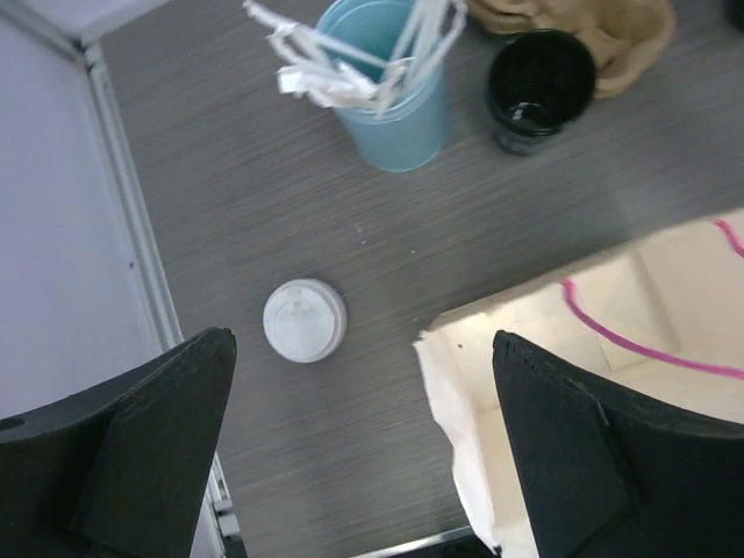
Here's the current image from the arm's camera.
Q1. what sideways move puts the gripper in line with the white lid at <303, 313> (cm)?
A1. 6.8cm left

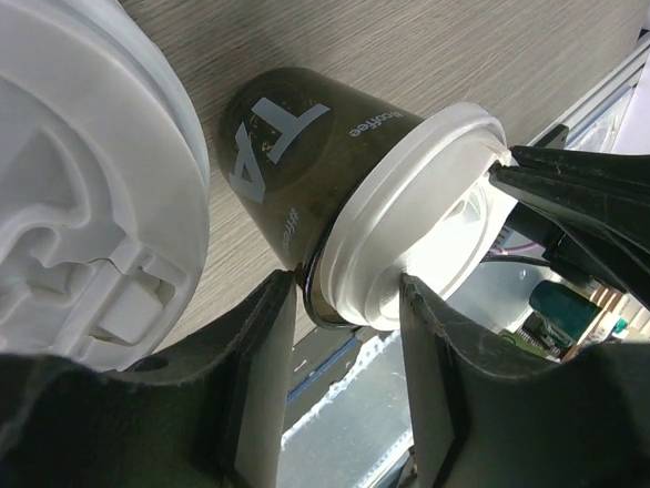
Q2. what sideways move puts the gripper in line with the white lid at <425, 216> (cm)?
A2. 2.3cm right

